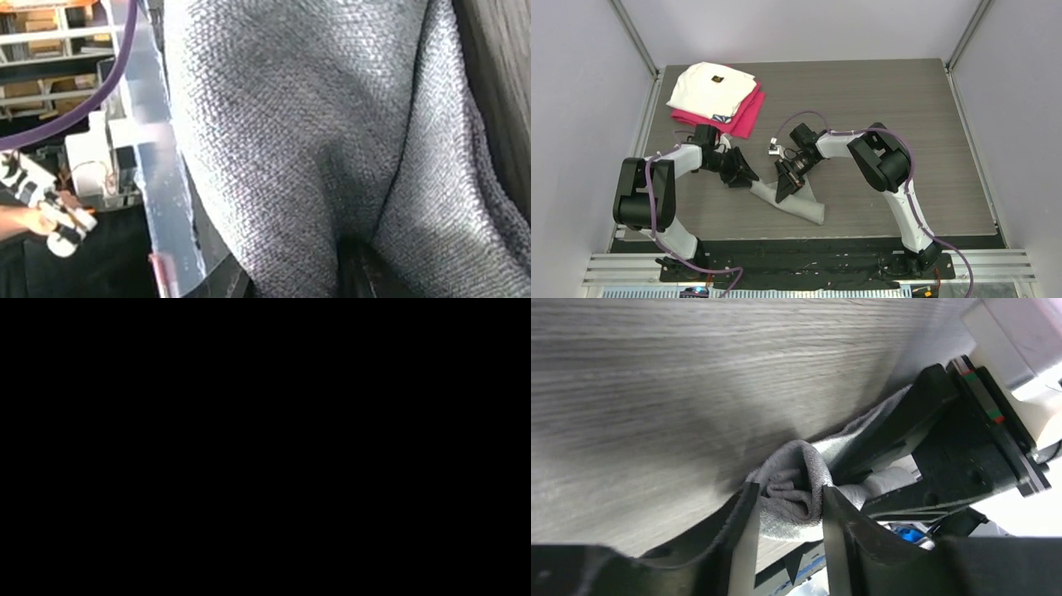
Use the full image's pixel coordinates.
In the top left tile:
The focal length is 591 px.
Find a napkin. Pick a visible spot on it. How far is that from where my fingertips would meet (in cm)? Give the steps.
Where the fingertips would meet: at (308, 254), depth ≈ 14.9 cm
Napkin: at (288, 48), depth ≈ 9.6 cm
Ahead = object depth − fingertip depth = 9.6 − 14.9 = -5.3 cm
Right of the fingertips ≈ -0.2 cm
Down from the fingertips ≈ -4.0 cm
Distance = √(ahead² + right² + down²) = √((-5.3)² + (-0.2)² + (-4.0)²) = 6.6 cm
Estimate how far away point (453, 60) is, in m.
0.096
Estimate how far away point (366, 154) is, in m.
0.110
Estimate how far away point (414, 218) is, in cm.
10.9
